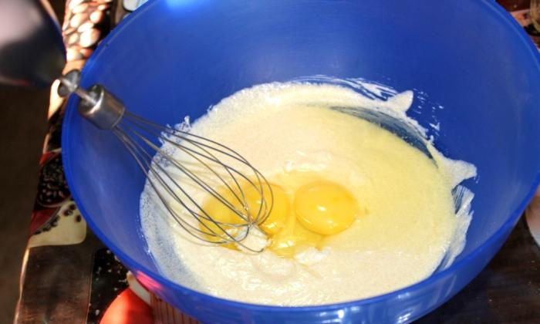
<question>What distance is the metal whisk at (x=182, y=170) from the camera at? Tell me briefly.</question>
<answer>From the lens, the metal whisk at (x=182, y=170) is about 13.5 in away.</answer>
